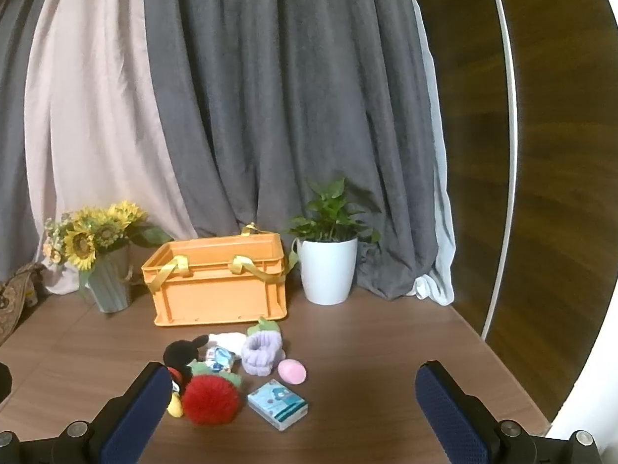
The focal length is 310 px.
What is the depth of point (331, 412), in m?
0.41
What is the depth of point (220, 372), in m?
0.42
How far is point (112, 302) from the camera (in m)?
0.68
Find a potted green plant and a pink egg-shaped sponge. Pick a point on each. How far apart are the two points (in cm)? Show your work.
Potted green plant: at (328, 236), depth ≈ 68.3 cm
Pink egg-shaped sponge: at (289, 368), depth ≈ 45.5 cm
Difference in the image plane ≈ 24.4 cm
Depth difference = 68.3 - 45.5 = 22.8 cm
Total distance = √(difference in the image plane² + depth difference²) = √(24.4² + 22.8²) = 33.4 cm
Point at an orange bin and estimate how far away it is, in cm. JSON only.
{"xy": [229, 279], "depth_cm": 59.7}
